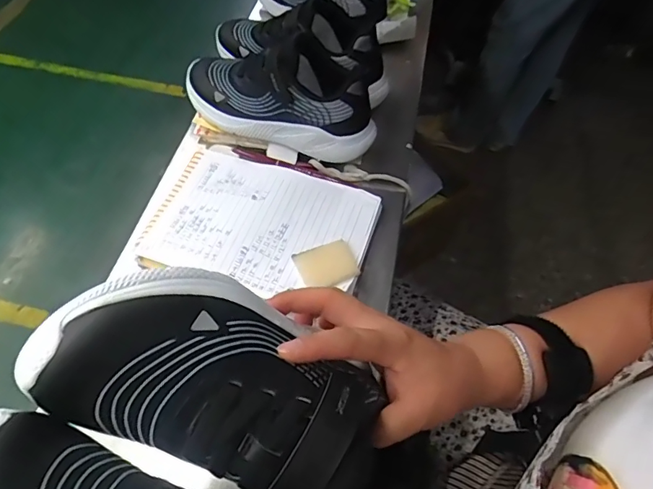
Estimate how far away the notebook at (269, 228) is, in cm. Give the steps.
Opposite edges: (151, 198), (362, 262)
Actual size across the view ≈ 22.1 cm
Apparent size = √((362 - 151)² + (262 - 198)²) = 220 px
Focal length ≈ 470 px
Distance from the camera = focal length · actual size / apparent size = 470 · 22.1 / 220 = 47.2 cm
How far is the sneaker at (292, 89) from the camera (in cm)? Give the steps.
Opposite edges: (186, 72), (376, 130)
Actual size across the view ≈ 21.6 cm
Apparent size = √((376 - 186)² + (130 - 72)²) = 199 px
Distance from the camera = focal length · actual size / apparent size = 470 · 21.6 / 199 = 51.0 cm
